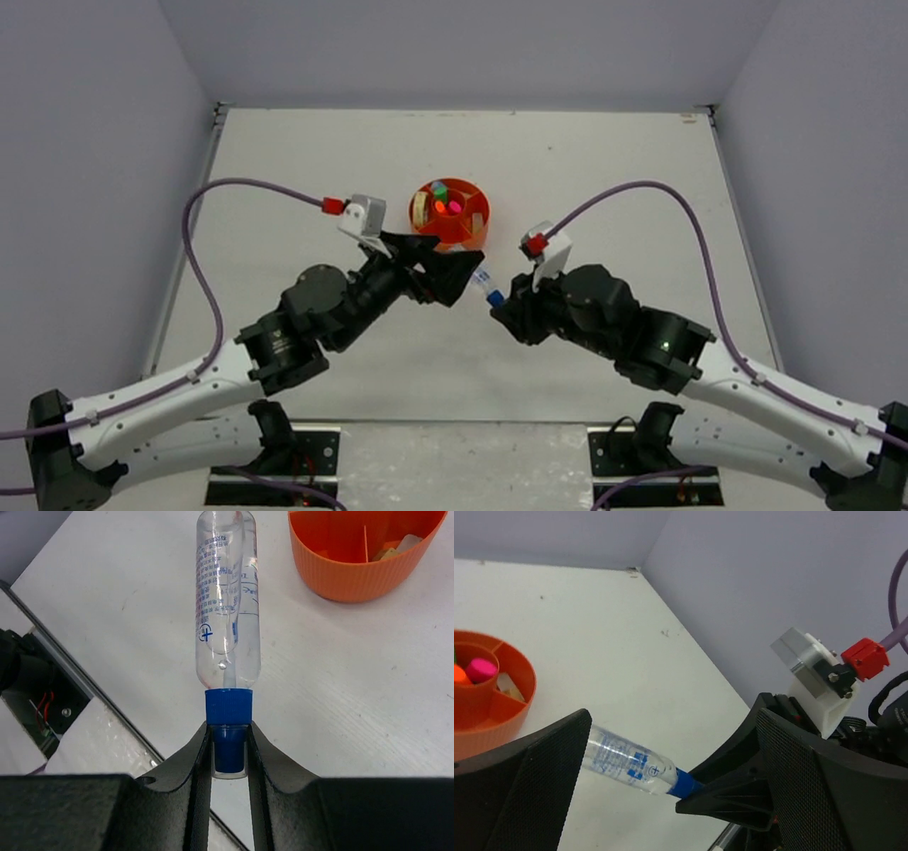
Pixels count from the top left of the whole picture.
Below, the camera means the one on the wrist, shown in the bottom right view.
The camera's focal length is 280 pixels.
finger-to-tube @ (620, 758) gap:
71 mm
